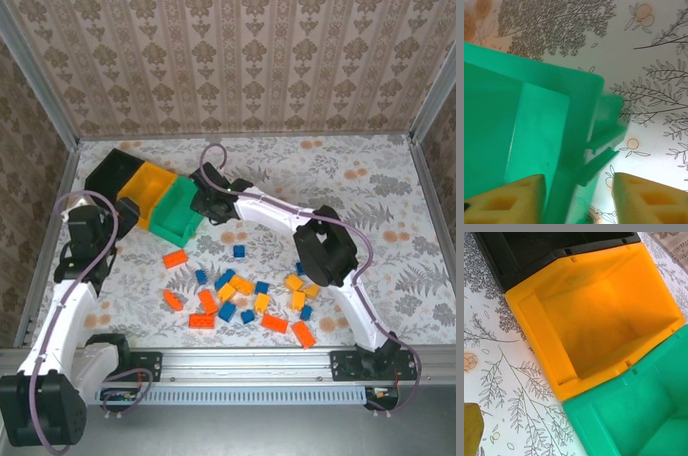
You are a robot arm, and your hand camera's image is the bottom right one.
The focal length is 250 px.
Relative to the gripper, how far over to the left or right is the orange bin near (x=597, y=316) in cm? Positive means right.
-0.5
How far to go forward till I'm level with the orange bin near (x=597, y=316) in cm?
23.7
